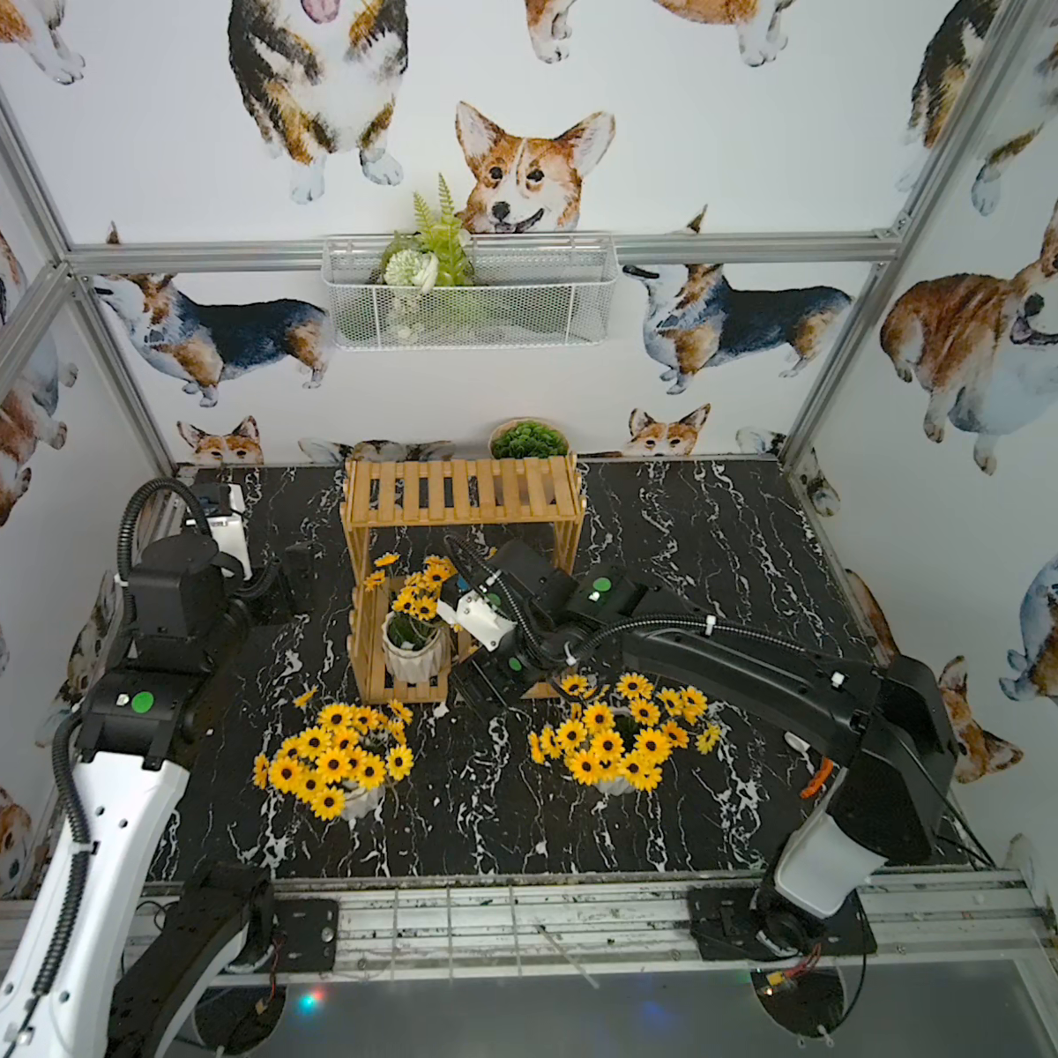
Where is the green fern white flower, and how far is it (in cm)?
(428, 257), 82.8 cm
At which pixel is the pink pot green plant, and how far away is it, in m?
(518, 437), 1.111 m
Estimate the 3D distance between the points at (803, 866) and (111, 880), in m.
0.575
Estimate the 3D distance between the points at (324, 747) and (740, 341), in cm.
90.5
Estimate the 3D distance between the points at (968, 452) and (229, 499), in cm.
92.2
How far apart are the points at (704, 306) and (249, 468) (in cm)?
84.9
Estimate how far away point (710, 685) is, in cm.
51.9
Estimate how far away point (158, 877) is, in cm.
79.9
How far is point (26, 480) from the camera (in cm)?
85.7
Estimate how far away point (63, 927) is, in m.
0.397
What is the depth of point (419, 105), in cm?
82.4
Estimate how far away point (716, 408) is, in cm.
120.2
